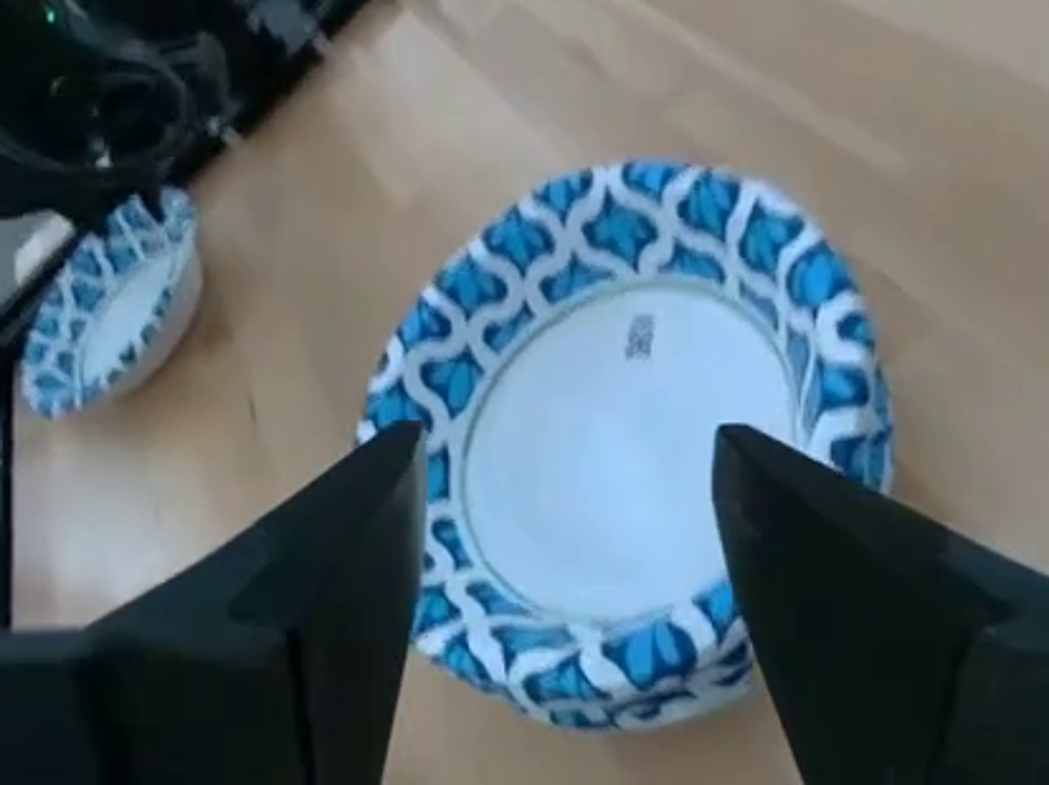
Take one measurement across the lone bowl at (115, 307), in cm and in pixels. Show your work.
Physical size ≈ 18.8 cm
Edge pixels: (47, 416), (190, 196)
Size in pixels = √((190 − 47)² + (416 − 196)²) = 262 px
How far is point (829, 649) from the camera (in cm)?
7.6
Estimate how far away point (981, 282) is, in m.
0.291
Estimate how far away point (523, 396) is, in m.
0.335
